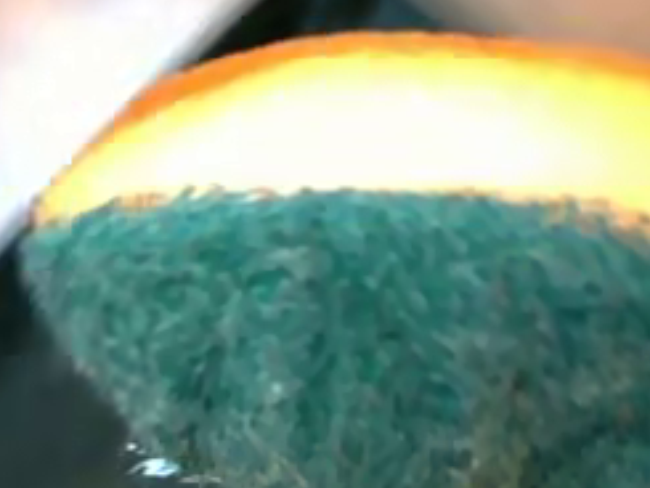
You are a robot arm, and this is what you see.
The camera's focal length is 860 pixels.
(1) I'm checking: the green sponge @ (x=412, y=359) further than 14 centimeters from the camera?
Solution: No.
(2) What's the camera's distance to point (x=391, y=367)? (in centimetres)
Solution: 6.5 centimeters.
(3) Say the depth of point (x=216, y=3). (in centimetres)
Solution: 30.3 centimeters.
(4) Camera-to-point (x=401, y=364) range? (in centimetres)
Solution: 6.5 centimeters.
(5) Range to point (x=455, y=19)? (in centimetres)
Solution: 31.0 centimeters.
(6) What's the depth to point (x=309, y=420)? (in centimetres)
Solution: 6.7 centimeters.
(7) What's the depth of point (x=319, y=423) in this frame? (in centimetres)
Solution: 6.6 centimeters.
